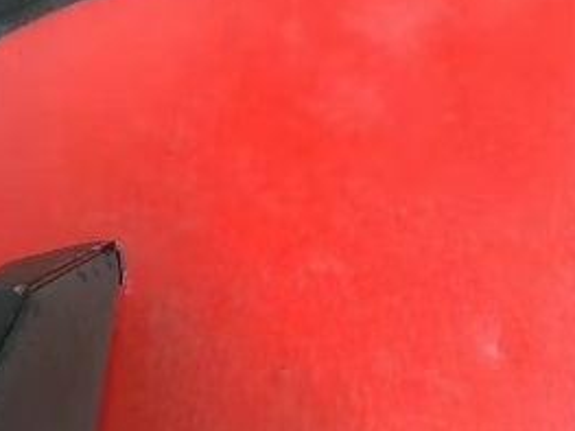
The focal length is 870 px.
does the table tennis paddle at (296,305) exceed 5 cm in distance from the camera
yes

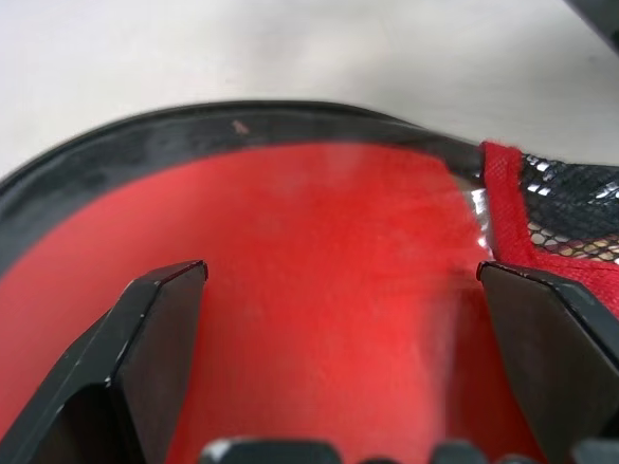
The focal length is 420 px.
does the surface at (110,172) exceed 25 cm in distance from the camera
no

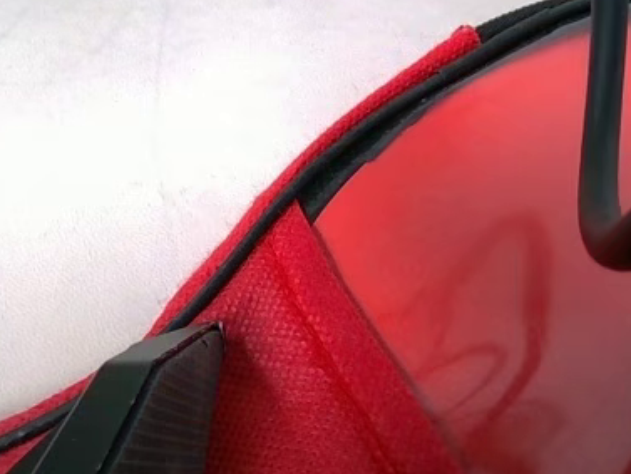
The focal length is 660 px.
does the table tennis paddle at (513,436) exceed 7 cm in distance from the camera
yes

